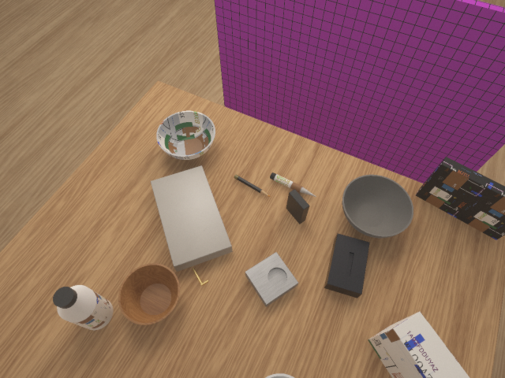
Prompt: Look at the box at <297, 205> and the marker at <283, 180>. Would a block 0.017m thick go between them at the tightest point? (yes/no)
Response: Yes.

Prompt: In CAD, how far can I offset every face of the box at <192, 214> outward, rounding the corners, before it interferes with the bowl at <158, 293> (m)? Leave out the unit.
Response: 0.016

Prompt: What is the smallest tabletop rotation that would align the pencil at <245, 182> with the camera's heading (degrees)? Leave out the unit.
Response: 56

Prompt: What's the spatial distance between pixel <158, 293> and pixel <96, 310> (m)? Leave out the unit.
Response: 0.111

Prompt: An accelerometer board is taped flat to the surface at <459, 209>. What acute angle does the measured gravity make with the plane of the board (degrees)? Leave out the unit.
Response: 0

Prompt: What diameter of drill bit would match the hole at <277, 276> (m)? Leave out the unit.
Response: 0.036

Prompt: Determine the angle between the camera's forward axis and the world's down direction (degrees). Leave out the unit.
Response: 30

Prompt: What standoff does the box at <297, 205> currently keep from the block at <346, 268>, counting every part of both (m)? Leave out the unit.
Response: 0.069

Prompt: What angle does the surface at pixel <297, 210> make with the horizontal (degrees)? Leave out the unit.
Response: 90

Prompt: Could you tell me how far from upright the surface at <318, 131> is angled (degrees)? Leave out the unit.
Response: 0

